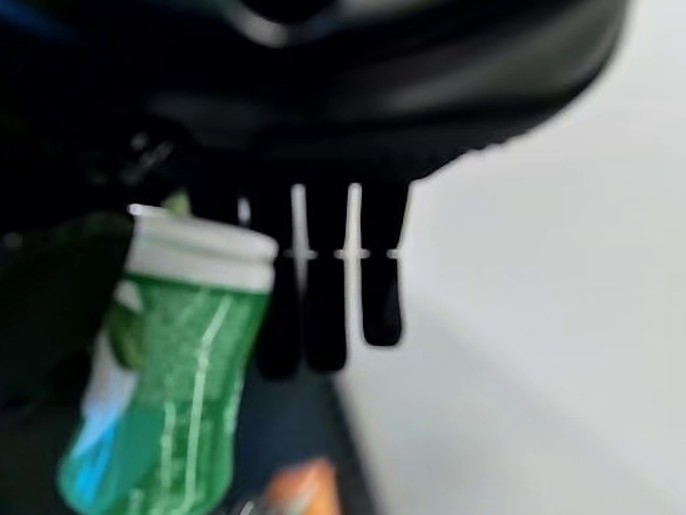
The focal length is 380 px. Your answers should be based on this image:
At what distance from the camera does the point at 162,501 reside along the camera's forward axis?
68 millimetres

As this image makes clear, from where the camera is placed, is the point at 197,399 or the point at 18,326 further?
the point at 197,399

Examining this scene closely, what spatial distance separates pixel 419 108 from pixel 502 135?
0.019 meters

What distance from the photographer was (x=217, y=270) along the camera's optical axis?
0.066 meters

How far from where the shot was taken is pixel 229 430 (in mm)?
80

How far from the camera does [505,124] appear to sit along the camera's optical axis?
6.3 cm

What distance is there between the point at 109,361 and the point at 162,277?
0.021m

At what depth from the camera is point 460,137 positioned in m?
0.065

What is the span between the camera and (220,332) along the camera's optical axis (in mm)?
69

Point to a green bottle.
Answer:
(167, 385)

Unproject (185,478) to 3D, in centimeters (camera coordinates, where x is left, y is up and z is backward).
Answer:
(3.1, -4.3, -7.2)

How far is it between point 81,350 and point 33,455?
104 mm

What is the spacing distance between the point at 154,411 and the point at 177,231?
35mm

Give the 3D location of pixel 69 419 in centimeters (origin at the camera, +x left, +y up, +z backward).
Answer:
(9.2, -5.4, -12.1)

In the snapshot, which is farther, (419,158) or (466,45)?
(419,158)

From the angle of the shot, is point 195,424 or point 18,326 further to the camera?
point 195,424

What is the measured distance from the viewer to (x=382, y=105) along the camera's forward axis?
5.5 cm

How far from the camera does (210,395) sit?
74mm
